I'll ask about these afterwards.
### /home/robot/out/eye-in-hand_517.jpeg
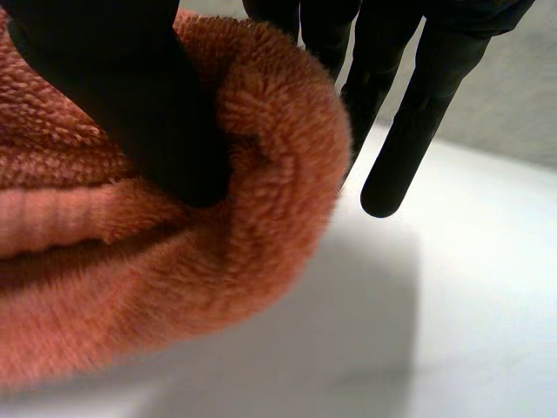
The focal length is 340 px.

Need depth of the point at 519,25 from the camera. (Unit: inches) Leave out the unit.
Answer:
18
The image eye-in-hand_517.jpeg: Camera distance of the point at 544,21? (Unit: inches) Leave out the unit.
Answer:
18
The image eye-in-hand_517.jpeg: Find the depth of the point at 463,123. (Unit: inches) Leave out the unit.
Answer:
21
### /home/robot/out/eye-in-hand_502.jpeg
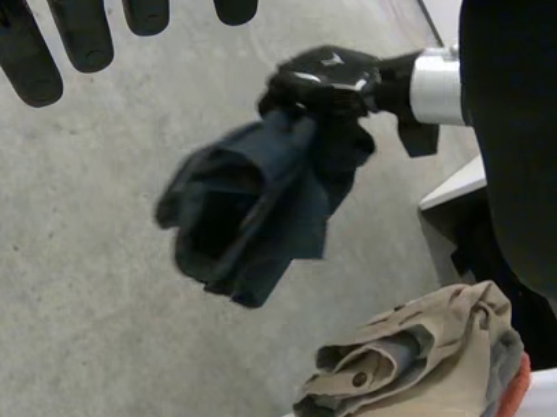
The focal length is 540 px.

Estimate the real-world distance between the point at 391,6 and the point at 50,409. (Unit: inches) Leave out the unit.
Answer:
84
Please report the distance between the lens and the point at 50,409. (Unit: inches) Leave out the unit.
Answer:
26
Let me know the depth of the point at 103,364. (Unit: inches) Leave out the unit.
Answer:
29
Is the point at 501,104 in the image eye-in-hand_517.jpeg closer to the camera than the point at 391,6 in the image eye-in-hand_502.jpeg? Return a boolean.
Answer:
true
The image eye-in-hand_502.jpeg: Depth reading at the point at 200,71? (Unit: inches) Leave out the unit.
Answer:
46
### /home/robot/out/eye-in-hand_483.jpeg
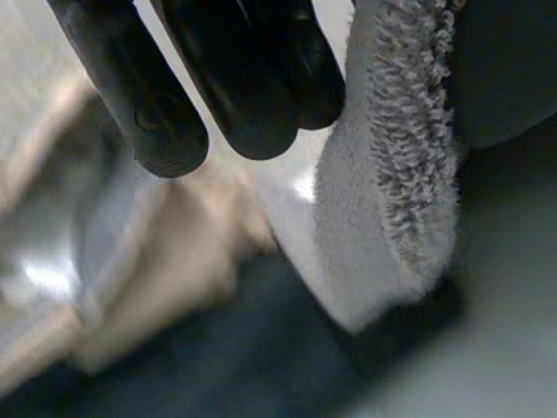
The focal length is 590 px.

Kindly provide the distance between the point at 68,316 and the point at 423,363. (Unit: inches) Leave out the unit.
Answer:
5
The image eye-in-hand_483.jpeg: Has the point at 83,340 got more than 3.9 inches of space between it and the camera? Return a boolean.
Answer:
true
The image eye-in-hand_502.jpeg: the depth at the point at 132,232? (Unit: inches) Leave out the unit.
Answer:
34
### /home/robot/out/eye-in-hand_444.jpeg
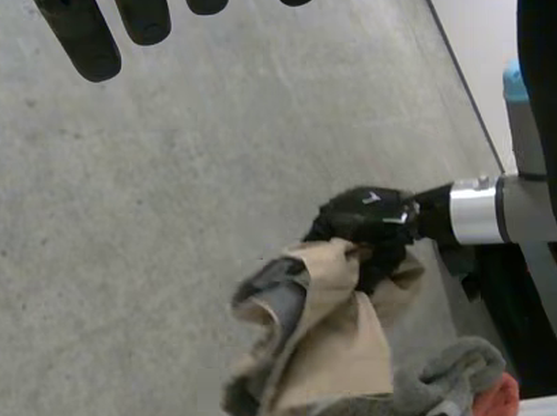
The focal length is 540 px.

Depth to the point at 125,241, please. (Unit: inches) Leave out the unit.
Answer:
34
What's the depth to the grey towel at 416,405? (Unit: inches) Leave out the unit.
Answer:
22
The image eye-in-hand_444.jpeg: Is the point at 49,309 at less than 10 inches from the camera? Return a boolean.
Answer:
false
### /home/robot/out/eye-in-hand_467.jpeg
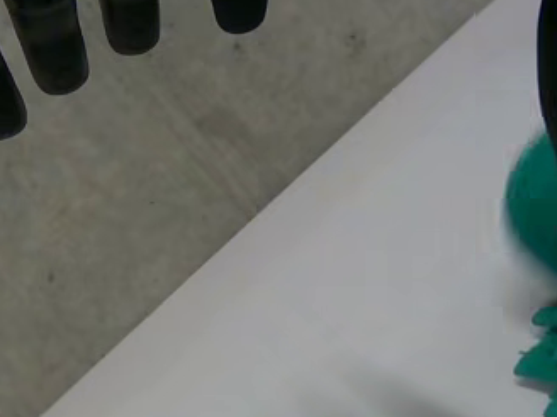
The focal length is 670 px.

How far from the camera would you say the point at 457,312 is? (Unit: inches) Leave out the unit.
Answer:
14
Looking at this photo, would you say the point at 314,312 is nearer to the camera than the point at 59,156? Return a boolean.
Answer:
true
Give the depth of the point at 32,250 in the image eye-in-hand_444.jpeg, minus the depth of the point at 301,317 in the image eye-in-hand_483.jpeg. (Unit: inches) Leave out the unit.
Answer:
20
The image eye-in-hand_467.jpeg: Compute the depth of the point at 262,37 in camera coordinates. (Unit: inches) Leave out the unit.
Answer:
29
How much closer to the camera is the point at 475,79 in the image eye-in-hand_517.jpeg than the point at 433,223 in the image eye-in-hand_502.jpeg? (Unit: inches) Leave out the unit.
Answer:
52
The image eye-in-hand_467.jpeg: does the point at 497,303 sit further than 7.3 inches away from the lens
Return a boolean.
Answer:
true
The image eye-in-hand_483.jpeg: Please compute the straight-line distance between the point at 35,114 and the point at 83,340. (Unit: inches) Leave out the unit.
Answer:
16
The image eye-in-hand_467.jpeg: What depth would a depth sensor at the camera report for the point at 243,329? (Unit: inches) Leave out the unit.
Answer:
20
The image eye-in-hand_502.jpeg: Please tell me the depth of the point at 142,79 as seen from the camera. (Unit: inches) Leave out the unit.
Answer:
40
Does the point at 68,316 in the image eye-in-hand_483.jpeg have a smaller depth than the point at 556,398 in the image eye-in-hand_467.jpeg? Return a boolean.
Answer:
true
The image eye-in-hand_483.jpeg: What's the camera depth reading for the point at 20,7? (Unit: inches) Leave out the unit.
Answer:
21
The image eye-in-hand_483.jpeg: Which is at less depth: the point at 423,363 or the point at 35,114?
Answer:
point at 423,363
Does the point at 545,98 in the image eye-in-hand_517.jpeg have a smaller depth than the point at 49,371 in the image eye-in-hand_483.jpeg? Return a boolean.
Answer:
false
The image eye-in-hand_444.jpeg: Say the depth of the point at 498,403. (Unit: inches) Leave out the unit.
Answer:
25
